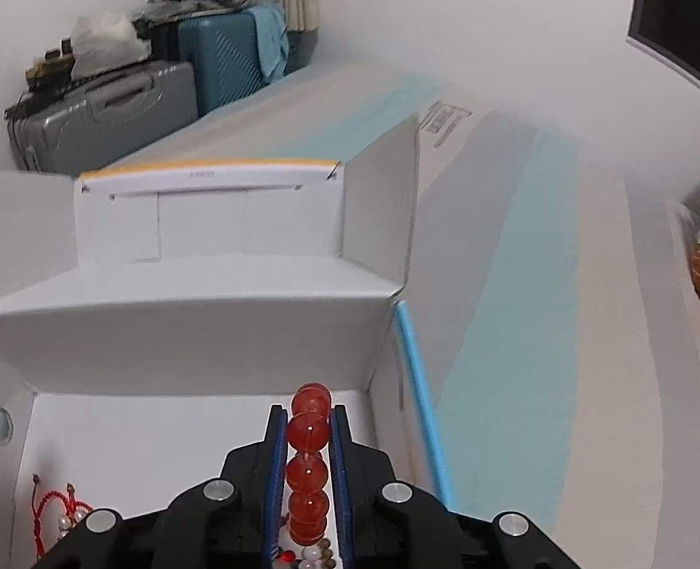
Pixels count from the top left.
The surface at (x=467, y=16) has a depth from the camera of 88.6 centimeters.
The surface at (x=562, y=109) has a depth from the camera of 92.0 centimeters.
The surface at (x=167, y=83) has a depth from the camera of 74.4 centimeters.
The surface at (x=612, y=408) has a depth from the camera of 34.7 centimeters.
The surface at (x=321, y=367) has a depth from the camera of 29.0 centimeters.
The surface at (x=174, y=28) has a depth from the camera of 75.8 centimeters.
